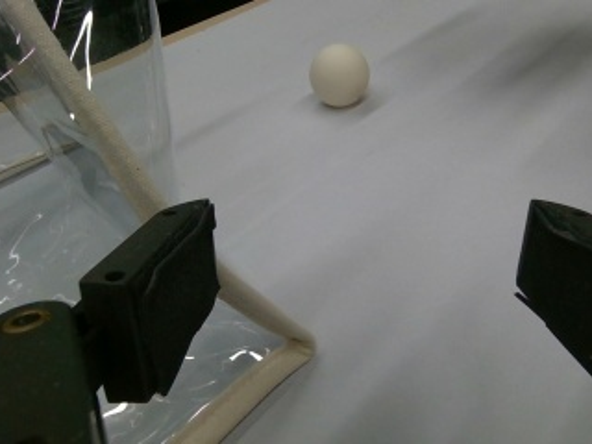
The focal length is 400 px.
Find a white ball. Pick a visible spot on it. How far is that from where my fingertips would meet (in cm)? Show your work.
Where the fingertips would meet: at (376, 229), depth ≈ 11.2 cm
White ball: at (339, 67), depth ≈ 25.5 cm
Forward = object depth - fingertip depth = 25.5 - 11.2 = 14.3 cm
Right of the fingertips ≈ -1.1 cm
Down from the fingertips ≈ -10.0 cm
Straight-line distance = √(forward² + right² + down²) = √(14.3² + (-1.1)² + (-10.0)²) = 17.5 cm
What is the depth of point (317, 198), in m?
0.214
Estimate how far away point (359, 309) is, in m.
0.162
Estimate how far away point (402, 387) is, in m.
0.139
